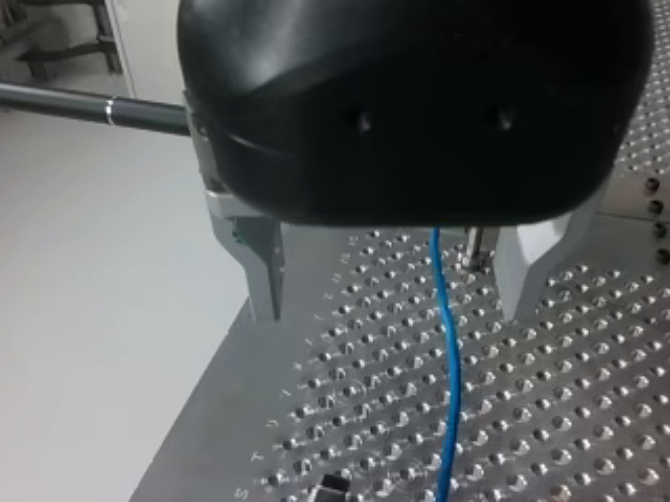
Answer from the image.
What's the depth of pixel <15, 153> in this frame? Depth: 6.3 feet.
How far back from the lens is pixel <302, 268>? The depth is 1.4 feet.
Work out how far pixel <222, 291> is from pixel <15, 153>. About 3.0 feet, straight-line.
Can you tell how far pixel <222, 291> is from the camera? Approximately 4.8 feet.
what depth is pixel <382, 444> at Maybe 1.0 feet.
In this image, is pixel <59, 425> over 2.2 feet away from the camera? yes
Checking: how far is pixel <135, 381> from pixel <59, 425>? 0.5 feet or so.
